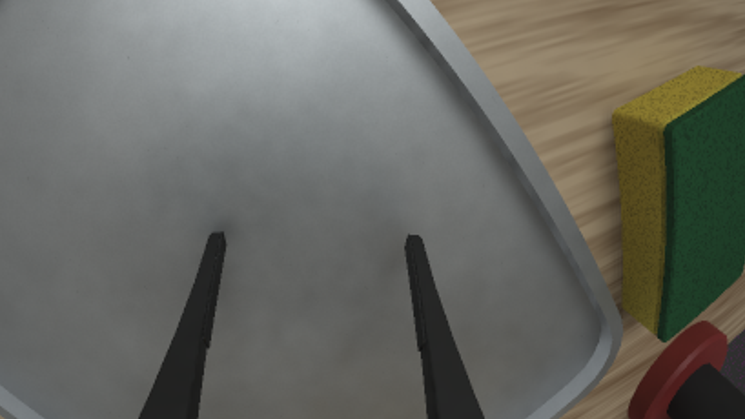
> Camera distance of the tray located at (x=252, y=119)?
A: 124 mm
B: 238 mm
C: 65 mm
A
> What about the sponge located at (x=685, y=194), within 90 mm of the jaw tips?
A: No
B: Yes
A
> Is the gripper currently to the right of the tray located at (x=252, y=119), so that it must move left?
A: Yes
B: No
A
